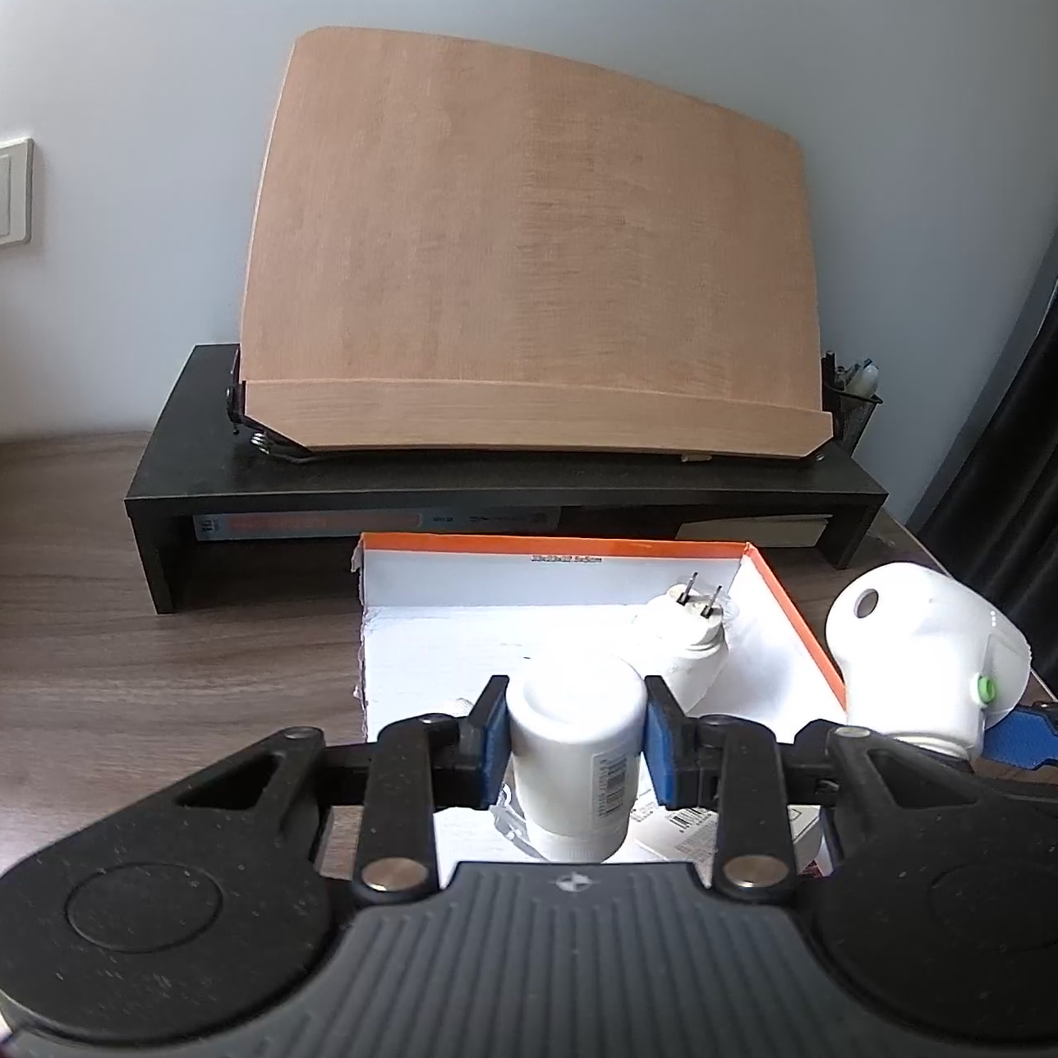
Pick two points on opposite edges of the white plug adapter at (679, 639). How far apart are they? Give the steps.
Physical size ≈ 4.9 cm
Endpoints: (641, 608), (719, 671)
Apparent size = √((719 - 641)² + (671 - 608)²) = 100 px
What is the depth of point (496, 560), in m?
0.324
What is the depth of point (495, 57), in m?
0.299
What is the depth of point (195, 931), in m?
0.044
